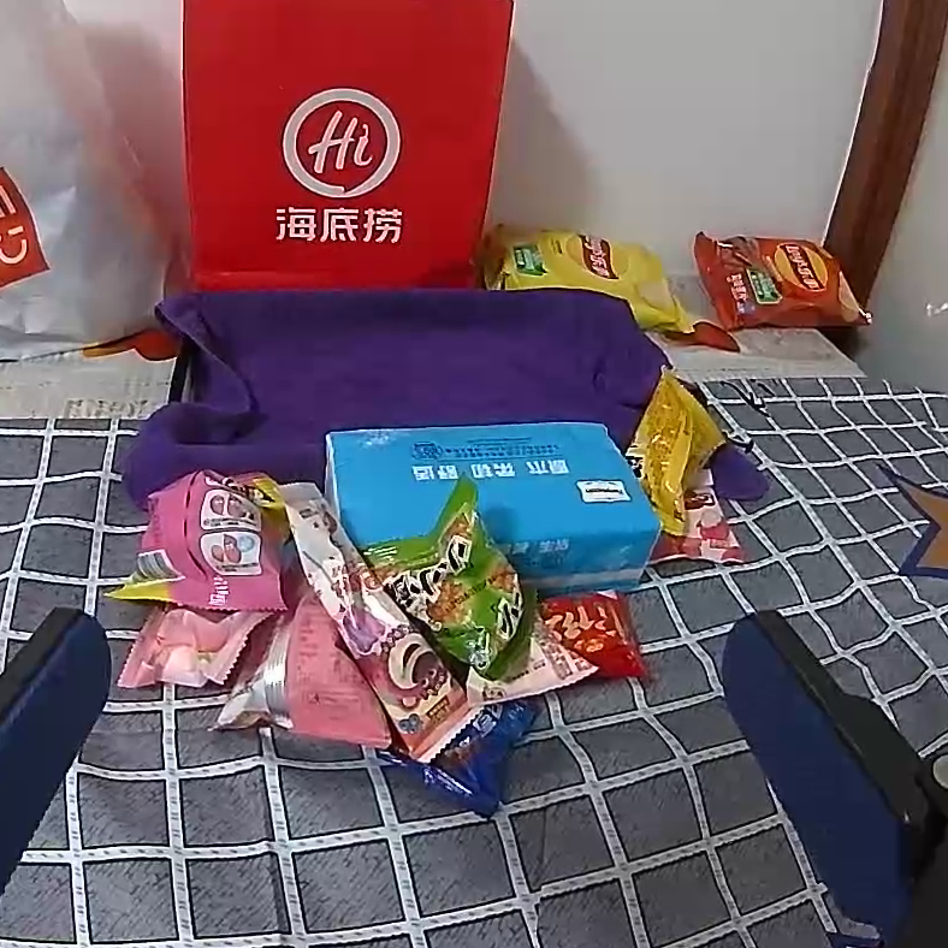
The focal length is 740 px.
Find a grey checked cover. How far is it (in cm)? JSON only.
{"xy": [240, 929], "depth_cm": 20.8}
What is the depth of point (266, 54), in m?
0.459
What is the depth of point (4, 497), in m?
0.383
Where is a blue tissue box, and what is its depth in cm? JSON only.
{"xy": [561, 501], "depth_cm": 34.7}
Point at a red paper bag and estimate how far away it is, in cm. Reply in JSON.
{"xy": [341, 104], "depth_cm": 49.1}
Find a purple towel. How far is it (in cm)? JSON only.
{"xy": [286, 369], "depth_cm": 52.4}
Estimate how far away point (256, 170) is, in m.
0.513
